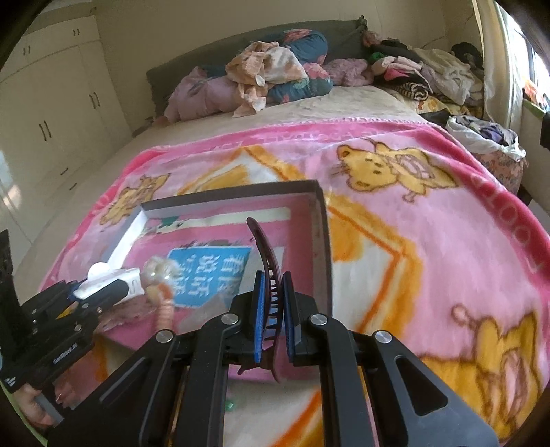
- Are the camera and the spot at column 296, row 376 separated by more than 20 centimetres? (yes/no)
- No
- Compare the depth of the spot at column 374, row 93 and the spot at column 436, row 175; which is closer to the camera?
- The spot at column 436, row 175
- What distance separates the spot at column 374, row 93 from the spot at column 283, row 254? Measure in centimetres.
- Approx. 107.3 centimetres
